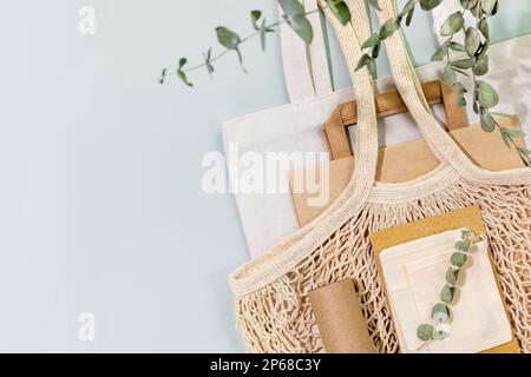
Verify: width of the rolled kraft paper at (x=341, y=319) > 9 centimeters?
no
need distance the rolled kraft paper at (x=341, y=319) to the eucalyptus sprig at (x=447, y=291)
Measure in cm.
12.4 centimeters or so.
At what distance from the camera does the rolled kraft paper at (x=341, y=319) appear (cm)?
Roughly 119.5 centimeters from the viewpoint.
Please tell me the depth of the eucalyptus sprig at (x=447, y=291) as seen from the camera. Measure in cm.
Roughly 119.4 centimeters.
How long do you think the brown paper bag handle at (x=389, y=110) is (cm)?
It's about 16.4 centimeters long.
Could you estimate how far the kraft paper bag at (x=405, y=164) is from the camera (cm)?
It's roughly 125.4 centimeters from the lens.
